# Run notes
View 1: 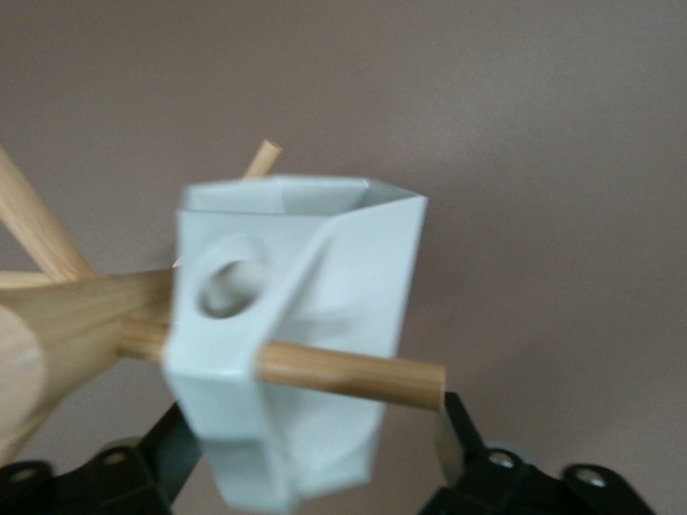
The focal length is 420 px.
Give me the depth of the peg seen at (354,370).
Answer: Its depth is about 3.5 inches.
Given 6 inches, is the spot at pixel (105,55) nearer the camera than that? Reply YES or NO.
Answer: NO
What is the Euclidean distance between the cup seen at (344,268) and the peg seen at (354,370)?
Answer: About 1.6 inches, straight-line.
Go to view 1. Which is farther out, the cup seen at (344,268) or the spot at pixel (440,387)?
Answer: The farther one is the cup seen at (344,268).
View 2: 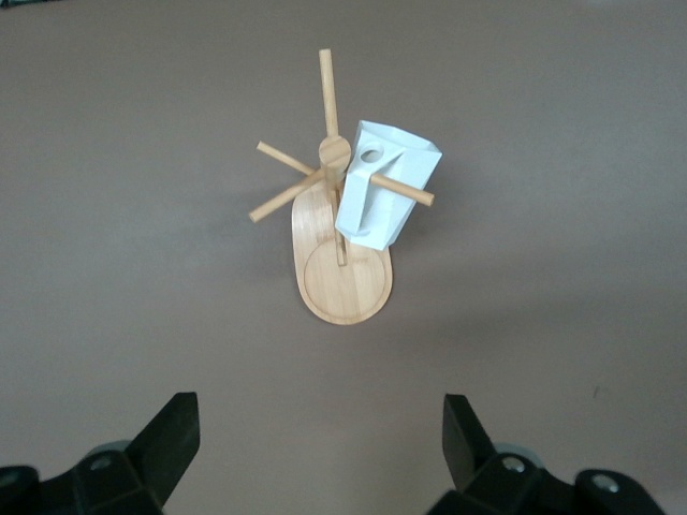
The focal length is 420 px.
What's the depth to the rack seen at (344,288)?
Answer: Estimated at 23.9 inches.
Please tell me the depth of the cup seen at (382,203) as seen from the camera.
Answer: I'd say 14.9 inches.
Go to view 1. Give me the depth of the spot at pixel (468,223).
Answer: Estimated at 15.3 inches.
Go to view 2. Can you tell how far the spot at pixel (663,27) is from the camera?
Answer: About 24.2 inches.
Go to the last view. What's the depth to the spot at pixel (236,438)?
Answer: 24.5 inches or so.
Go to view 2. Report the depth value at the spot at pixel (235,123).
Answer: Roughly 23.7 inches.
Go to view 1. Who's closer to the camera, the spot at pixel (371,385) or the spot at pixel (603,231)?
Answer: The spot at pixel (371,385) is nearer.
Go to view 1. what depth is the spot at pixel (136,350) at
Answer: Maybe 4.0 inches.
